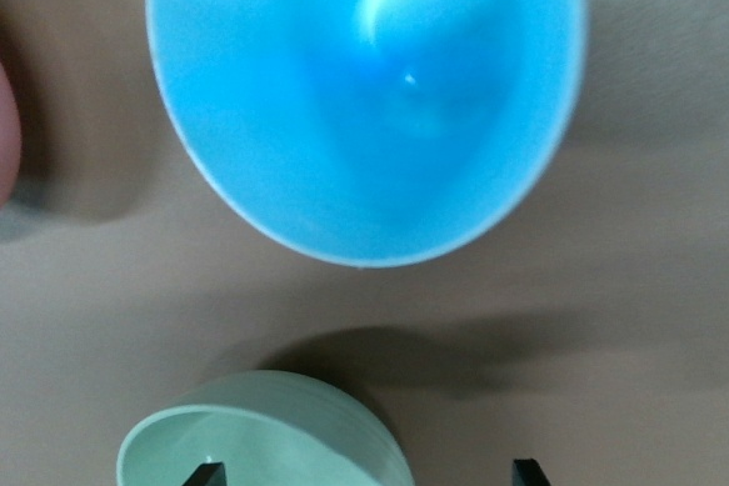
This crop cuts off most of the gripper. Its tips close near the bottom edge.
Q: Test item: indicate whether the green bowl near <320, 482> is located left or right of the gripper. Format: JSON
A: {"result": "left"}
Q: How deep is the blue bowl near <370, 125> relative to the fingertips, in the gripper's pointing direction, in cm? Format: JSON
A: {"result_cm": 0.9}
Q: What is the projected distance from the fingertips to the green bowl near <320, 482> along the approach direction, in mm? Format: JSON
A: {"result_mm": 84}
